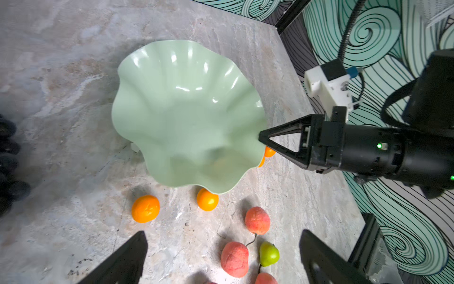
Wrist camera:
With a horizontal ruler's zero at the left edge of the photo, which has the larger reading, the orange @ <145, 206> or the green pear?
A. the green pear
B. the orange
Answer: A
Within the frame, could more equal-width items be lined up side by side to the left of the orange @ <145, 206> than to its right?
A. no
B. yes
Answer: A
